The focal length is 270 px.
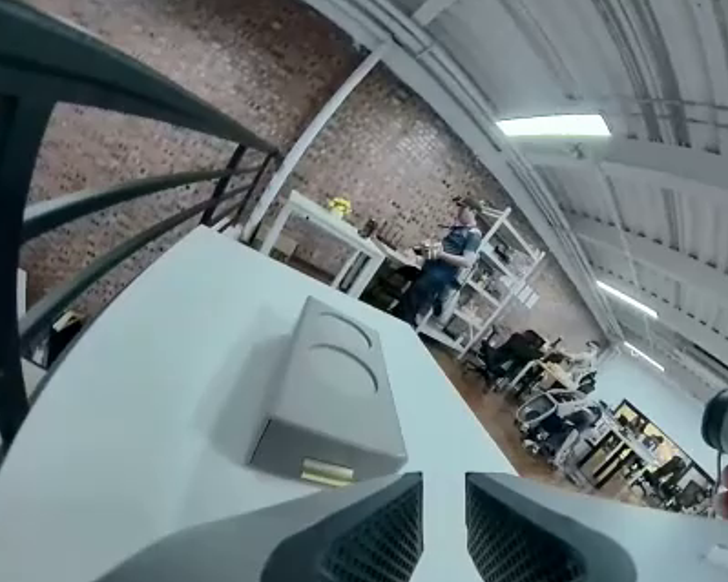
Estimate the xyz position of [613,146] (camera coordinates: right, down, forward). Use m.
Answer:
(2.086, -1.445, 1.751)

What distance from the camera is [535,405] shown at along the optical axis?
8.549ft

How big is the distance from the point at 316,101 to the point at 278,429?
332.1 centimetres

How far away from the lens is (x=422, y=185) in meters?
3.289

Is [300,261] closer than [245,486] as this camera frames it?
No

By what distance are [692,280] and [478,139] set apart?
3.092m

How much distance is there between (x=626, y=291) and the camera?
3574 mm

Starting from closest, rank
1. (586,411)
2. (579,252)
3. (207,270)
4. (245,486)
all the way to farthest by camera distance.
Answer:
(245,486) < (207,270) < (586,411) < (579,252)

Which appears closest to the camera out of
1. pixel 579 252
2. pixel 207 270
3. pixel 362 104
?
pixel 207 270

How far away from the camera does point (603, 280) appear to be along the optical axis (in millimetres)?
4057

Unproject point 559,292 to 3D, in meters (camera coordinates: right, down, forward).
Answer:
(3.623, -0.091, 4.370)

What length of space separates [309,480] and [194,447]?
0.094m

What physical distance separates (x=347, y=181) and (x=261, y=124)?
1.061 m

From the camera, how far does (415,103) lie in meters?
2.920

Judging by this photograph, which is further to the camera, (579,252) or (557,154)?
(579,252)

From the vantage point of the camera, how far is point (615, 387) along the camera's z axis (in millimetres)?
3918

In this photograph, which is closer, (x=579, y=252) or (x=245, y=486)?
(x=245, y=486)

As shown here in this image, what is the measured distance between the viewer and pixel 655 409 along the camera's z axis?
119.48 inches

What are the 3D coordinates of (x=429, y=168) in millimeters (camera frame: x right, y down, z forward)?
(726, -1498, 3231)

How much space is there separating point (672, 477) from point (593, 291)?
3813mm

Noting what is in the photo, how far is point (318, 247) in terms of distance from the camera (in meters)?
3.348

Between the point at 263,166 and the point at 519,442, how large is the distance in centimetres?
380.6

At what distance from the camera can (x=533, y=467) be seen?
1940 millimetres
